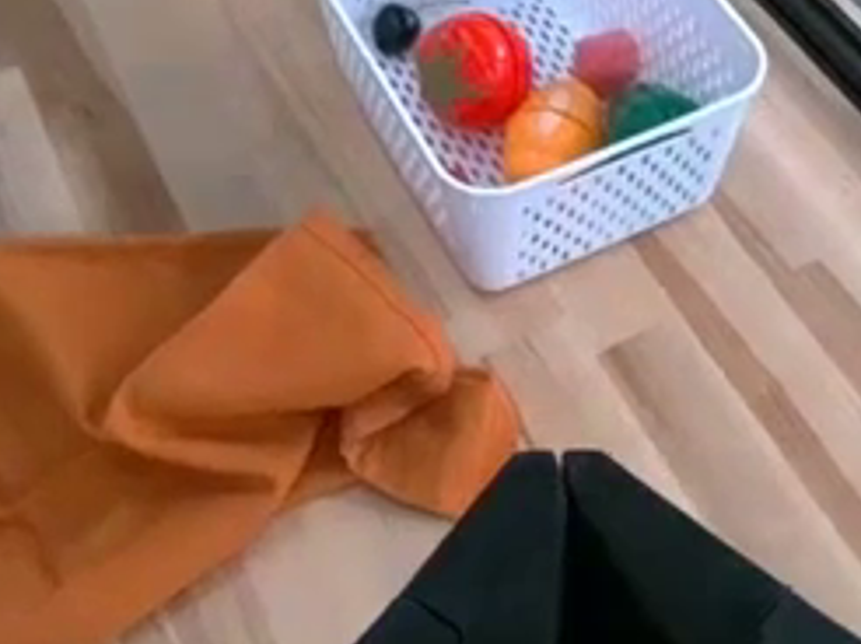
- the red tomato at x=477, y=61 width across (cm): 5
